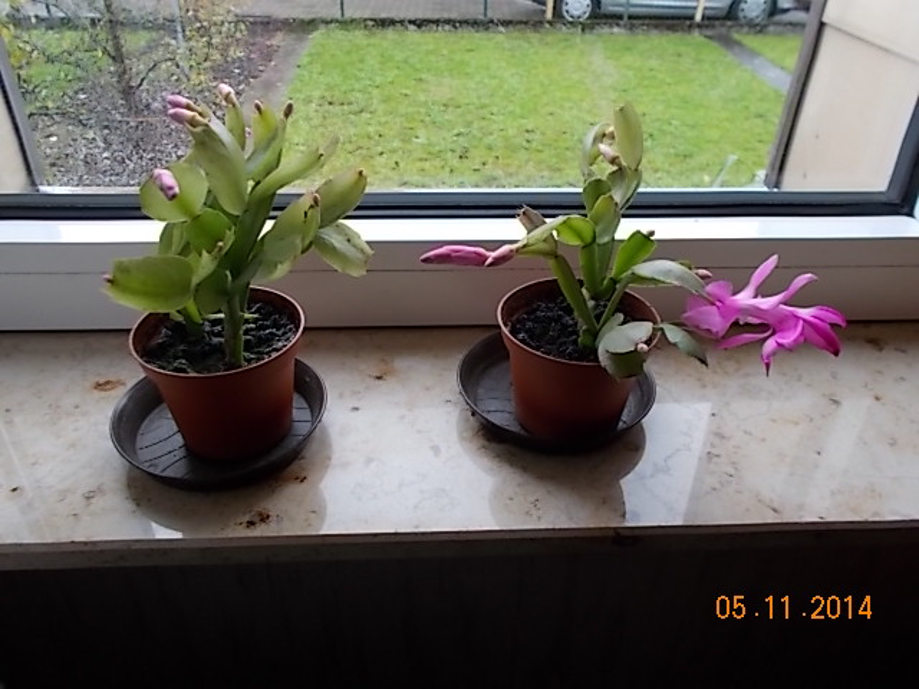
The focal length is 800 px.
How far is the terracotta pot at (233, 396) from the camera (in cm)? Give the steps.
Opposite edges: (129, 334), (302, 334)
True size ≈ 9.8 cm
Apparent size = 302 - 129 = 173 px
Distance = focal length · true size / apparent size = 800 · 9.8 / 173 = 45.3 cm
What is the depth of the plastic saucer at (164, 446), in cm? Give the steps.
Opposite edges: (109, 434), (325, 409)
True size ≈ 12.7 cm
Apparent size = √((325 - 109)² + (434 - 409)²) = 217 px
Distance = focal length · true size / apparent size = 800 · 12.7 / 217 = 46.8 cm
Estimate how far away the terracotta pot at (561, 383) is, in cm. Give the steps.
Opposite edges: (496, 321), (659, 321)
True size ≈ 9.6 cm
Apparent size = 659 - 496 = 163 px
Distance = focal length · true size / apparent size = 800 · 9.6 / 163 = 47.1 cm
